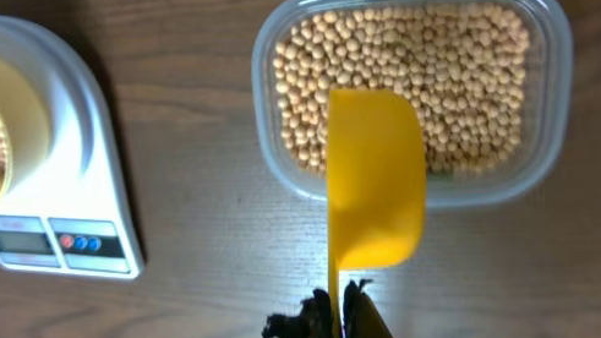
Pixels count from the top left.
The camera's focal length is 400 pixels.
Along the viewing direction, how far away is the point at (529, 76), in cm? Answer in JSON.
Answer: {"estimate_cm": 20.6}
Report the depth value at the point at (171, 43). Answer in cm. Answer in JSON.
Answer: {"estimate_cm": 30.3}
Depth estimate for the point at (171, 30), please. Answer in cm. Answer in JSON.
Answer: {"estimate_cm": 30.0}
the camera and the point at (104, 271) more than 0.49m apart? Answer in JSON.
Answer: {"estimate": false}
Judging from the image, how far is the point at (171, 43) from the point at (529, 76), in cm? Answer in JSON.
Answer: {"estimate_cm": 24.2}
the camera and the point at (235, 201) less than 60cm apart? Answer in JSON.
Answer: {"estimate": true}
